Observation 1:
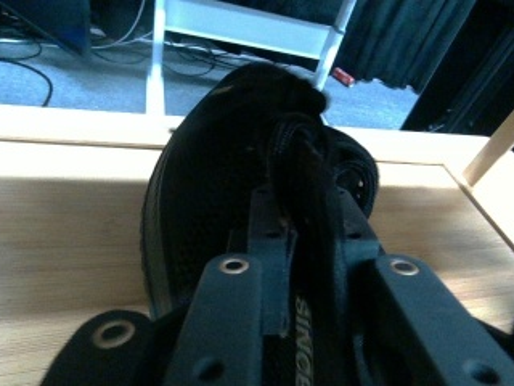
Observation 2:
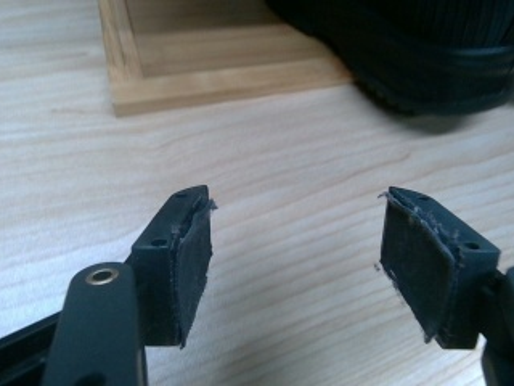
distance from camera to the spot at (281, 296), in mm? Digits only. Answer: 150
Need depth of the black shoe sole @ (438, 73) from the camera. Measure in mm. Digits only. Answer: 183
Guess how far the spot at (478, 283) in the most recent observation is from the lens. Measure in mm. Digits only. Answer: 69
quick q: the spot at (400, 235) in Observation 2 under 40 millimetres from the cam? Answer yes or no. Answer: no
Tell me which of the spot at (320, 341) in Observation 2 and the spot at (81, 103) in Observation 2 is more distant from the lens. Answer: spot at (81, 103) in Observation 2
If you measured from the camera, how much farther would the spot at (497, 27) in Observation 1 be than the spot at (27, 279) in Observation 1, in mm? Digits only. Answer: 962
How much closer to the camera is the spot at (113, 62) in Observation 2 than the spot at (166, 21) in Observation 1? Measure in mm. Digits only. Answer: 1236
